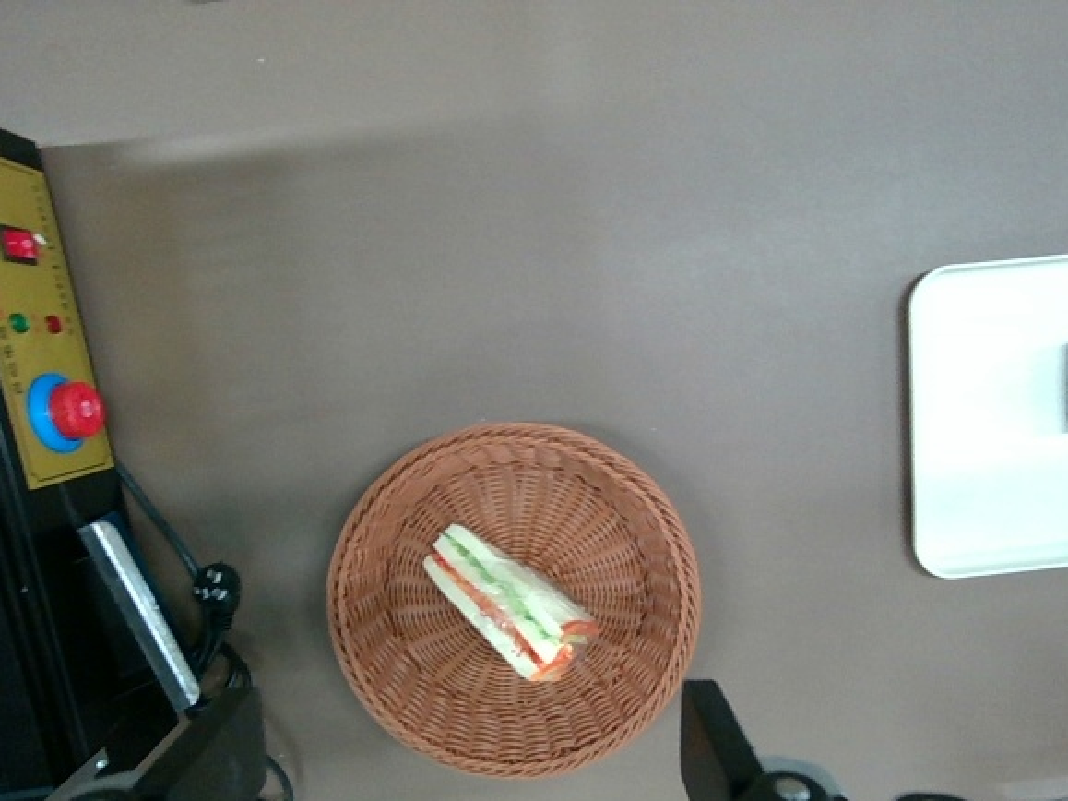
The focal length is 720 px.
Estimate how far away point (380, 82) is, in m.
0.554
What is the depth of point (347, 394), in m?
0.591
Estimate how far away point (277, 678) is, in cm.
62.7
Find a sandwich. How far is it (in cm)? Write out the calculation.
Position in the image: (513, 602)
Edges: (478, 630), (529, 568)
Span in the image = sqrt((529 - 478)^2 + (630 - 568)^2) = 80 px
Real span: about 6.0 cm
Distance = focal length * real span / span in the image = 720 * 6.0 / 80 = 54.0 cm
